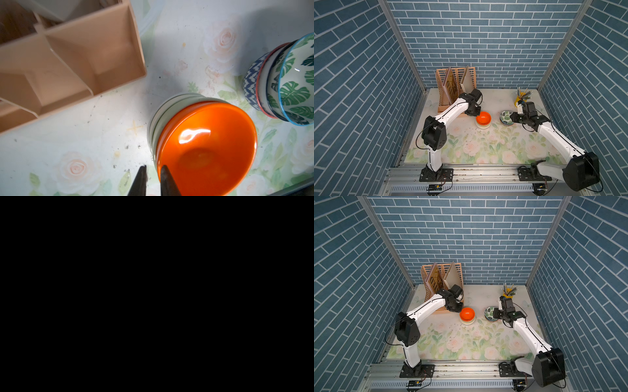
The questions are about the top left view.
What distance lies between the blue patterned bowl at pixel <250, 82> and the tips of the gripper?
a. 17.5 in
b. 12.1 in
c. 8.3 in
c
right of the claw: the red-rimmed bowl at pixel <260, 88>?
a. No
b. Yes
b
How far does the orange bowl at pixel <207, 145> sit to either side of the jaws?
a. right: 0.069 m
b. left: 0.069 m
a
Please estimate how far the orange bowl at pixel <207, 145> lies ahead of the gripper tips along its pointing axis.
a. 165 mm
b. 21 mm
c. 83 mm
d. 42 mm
d
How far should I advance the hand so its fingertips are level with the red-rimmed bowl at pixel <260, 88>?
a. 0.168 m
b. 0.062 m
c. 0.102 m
c
